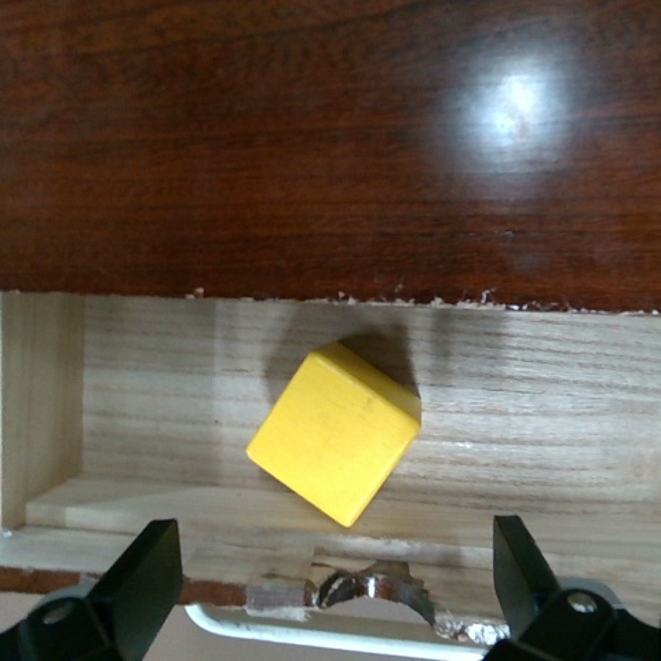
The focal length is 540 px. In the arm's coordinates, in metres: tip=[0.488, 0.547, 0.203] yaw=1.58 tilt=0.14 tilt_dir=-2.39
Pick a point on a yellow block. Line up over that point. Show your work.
Yellow block: at (343, 423)
Spot straight below the gripper: (351, 492)
Gap right in the picture ≈ -0.003 m
Gap up in the picture ≈ 0.026 m
Picture right, in the arm's axes = (cos(yaw), sin(yaw)) = (cos(1.58), sin(1.58)) = (-0.009, 1.000)
Picture up, in the arm's axes = (-sin(yaw), cos(yaw)) = (-1.000, -0.009)
Move = gap right × picture right + gap up × picture up = -0.003 × (-0.009, 1.000) + 0.026 × (-1.000, -0.009) = (-0.026, -0.003) m
Target = tip + move = (0.488, 0.547) + (-0.026, -0.003) = (0.462, 0.544) m
Length of the move = √((-0.026)² + (-0.003)²) = 0.026 m
Already lined up (within 0.02 m)? 0.026 ≥ 0.02, so no
